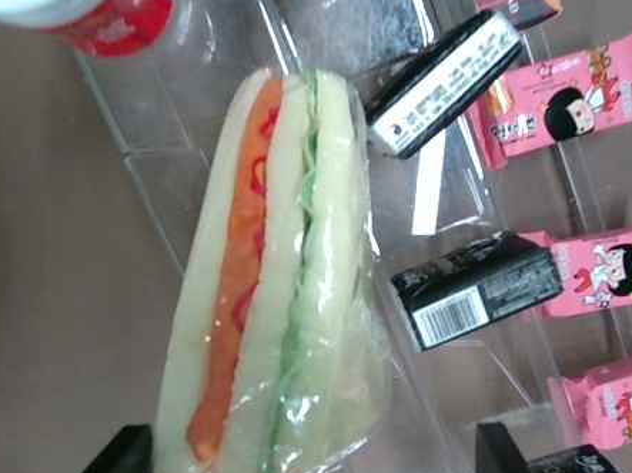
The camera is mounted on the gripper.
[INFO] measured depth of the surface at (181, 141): 369 mm
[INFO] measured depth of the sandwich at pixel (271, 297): 160 mm
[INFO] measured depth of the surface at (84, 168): 374 mm
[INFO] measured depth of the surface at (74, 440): 405 mm
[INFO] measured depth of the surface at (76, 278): 386 mm
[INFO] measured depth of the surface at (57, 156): 372 mm
